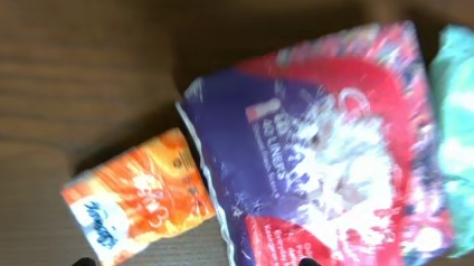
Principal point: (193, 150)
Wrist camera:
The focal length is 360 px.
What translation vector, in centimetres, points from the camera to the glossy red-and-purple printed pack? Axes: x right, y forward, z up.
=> (5.4, 17.0, 1.4)
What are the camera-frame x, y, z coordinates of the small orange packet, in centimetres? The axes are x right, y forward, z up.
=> (-3.0, 19.8, -2.7)
